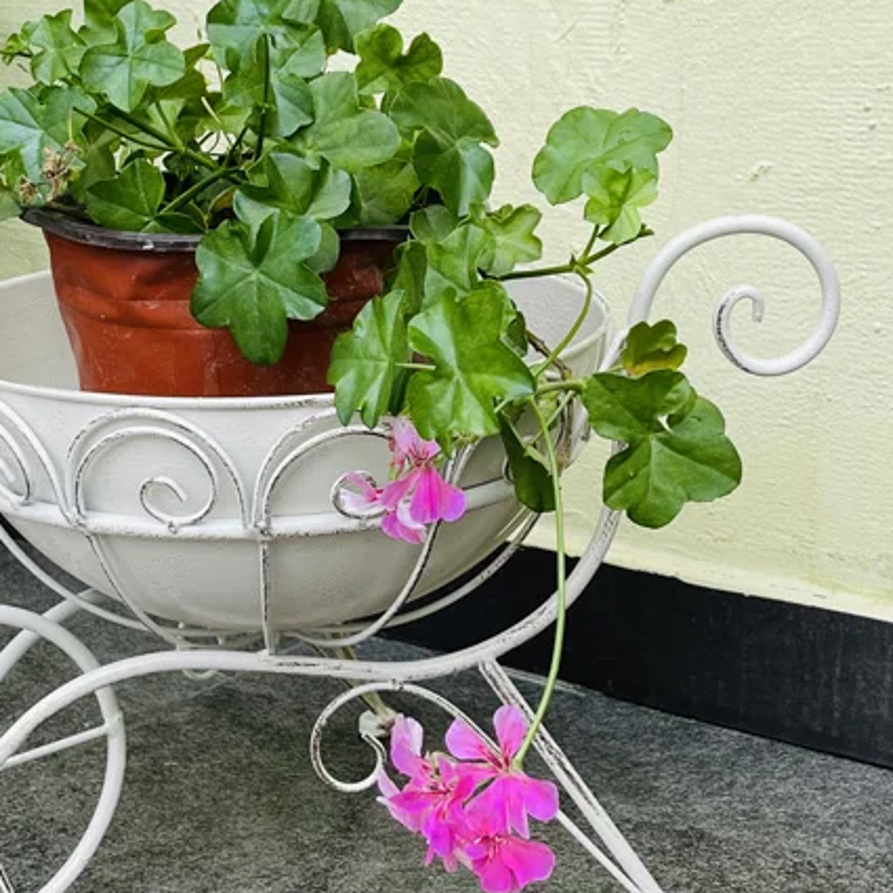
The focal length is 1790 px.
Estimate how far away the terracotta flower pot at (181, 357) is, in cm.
105.2
